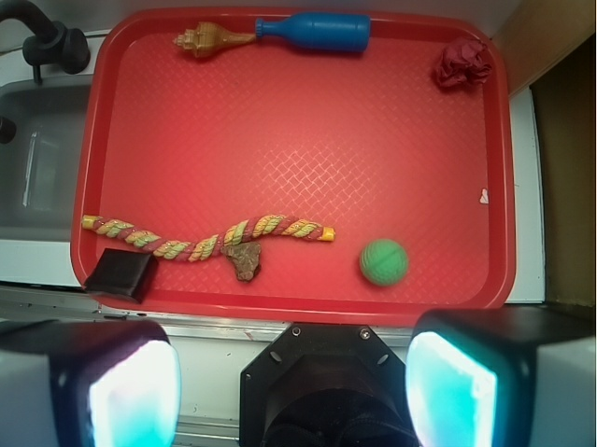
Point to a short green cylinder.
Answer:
There isn't a short green cylinder in this view.
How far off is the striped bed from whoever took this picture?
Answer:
I can't tell, because I don't see any striped bed.
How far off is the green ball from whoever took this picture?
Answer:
Roughly 26.2 centimeters.
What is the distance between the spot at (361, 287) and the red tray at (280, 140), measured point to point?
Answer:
Roughly 16.0 centimeters.
